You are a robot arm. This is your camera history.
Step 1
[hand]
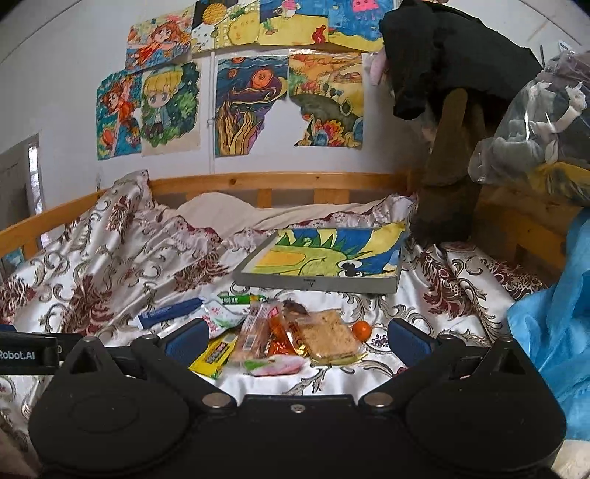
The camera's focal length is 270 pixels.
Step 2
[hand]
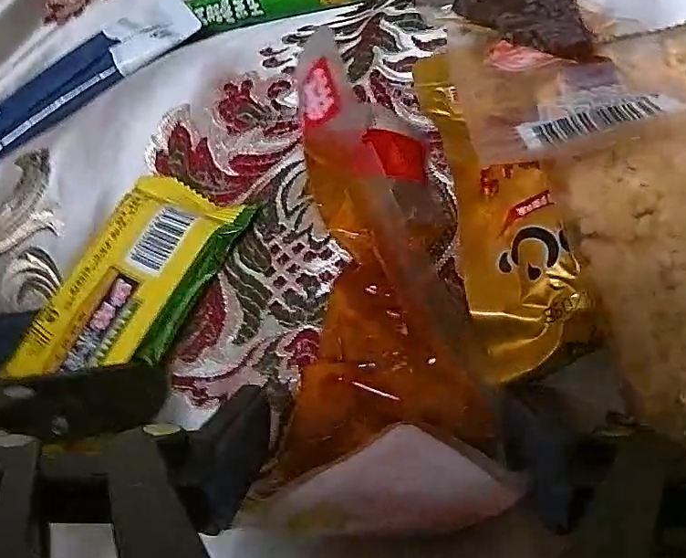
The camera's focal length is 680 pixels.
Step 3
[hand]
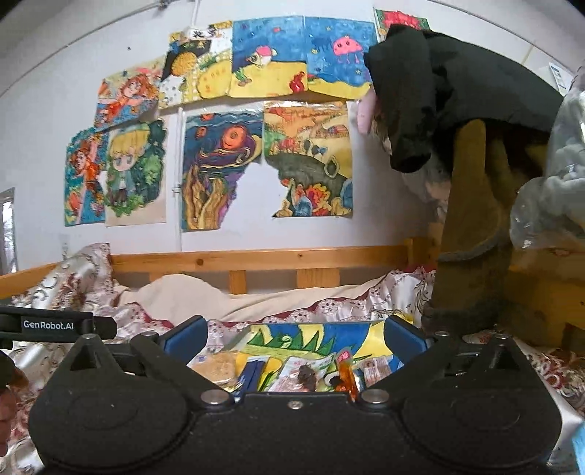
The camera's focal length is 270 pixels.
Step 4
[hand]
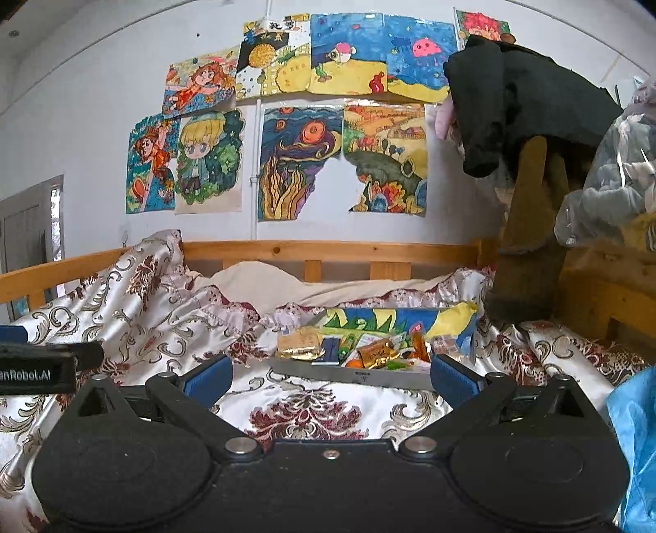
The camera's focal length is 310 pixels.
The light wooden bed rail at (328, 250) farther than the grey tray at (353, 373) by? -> ~405 millimeters
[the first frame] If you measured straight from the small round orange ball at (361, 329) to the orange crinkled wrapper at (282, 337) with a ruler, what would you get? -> ~124 millimeters
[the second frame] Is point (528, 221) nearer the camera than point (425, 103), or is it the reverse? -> Point (528, 221)
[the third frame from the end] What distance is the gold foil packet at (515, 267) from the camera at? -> ~162 millimeters
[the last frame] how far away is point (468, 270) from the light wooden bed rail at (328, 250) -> ~392 millimeters
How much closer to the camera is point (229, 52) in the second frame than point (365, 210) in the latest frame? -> 662 millimeters
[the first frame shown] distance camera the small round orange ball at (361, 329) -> ~412 millimeters
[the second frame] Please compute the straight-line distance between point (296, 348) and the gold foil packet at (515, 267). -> ~62 millimeters
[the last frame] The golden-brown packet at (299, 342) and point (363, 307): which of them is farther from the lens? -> Point (363, 307)
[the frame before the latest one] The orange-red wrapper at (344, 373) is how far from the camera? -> ~354 millimeters
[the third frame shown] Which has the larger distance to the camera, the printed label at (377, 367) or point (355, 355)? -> Point (355, 355)
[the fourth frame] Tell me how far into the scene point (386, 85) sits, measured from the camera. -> ~810 millimeters
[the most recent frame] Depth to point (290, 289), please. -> ~830 millimeters
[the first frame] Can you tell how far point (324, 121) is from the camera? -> ~871 millimeters
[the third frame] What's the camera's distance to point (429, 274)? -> ~572 millimeters
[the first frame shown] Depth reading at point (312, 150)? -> ~910 millimeters
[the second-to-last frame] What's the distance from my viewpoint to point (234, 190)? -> ~785 millimeters
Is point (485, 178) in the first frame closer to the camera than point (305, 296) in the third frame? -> Yep
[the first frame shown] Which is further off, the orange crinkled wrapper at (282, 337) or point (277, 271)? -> Point (277, 271)
